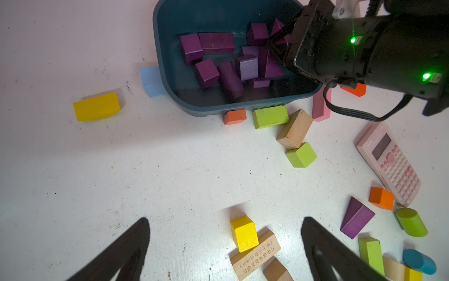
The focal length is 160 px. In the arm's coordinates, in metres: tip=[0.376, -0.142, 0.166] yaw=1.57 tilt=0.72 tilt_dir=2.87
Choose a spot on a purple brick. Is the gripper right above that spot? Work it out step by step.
Purple brick: pixel (190, 45)
Where the gripper would land: (202, 196)
Offset right in the picture ≈ -0.026 m
Offset up in the picture ≈ 0.210 m
Picture right, in the arm's axes = (cos(yaw), sin(yaw)) = (cos(1.57), sin(1.57)) = (0.001, 1.000)
Picture up, in the arm's axes = (-sin(yaw), cos(yaw)) = (-1.000, 0.001)
Move = offset right × picture right + offset up × picture up = -0.026 × (0.001, 1.000) + 0.210 × (-1.000, 0.001) = (-0.210, -0.026) m
New position = tip + move = (0.376, -0.142) + (-0.210, -0.026) = (0.166, -0.168) m
Distance to move = √((-0.210)² + (-0.026)²) = 0.212 m
Lined up (within 0.02 m)? 0.212 ≥ 0.02, so no
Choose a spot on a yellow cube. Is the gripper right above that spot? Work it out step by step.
Yellow cube: pixel (245, 238)
Where the gripper would land: (202, 196)
Offset right in the picture ≈ 0.056 m
Offset up in the picture ≈ -0.049 m
Picture right, in the arm's axes = (cos(yaw), sin(yaw)) = (cos(1.57), sin(1.57)) = (0.001, 1.000)
Picture up, in the arm's axes = (-sin(yaw), cos(yaw)) = (-1.000, 0.001)
Move = offset right × picture right + offset up × picture up = 0.056 × (0.001, 1.000) + (-0.049) × (-1.000, 0.001) = (0.049, 0.056) m
New position = tip + move = (0.376, -0.142) + (0.049, 0.056) = (0.425, -0.086) m
Distance to move = √(0.049² + 0.056²) = 0.074 m
Lined up (within 0.02 m)? 0.074 ≥ 0.02, so no
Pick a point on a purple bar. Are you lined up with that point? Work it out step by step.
Purple bar: pixel (217, 42)
Where the gripper would land: (202, 196)
Offset right in the picture ≈ 0.017 m
Offset up in the picture ≈ 0.234 m
Picture right, in the arm's axes = (cos(yaw), sin(yaw)) = (cos(1.57), sin(1.57)) = (0.001, 1.000)
Picture up, in the arm's axes = (-sin(yaw), cos(yaw)) = (-1.000, 0.001)
Move = offset right × picture right + offset up × picture up = 0.017 × (0.001, 1.000) + 0.234 × (-1.000, 0.001) = (-0.234, 0.017) m
New position = tip + move = (0.376, -0.142) + (-0.234, 0.017) = (0.142, -0.125) m
Distance to move = √((-0.234)² + 0.017²) = 0.235 m
Lined up (within 0.02 m)? 0.235 ≥ 0.02, so no
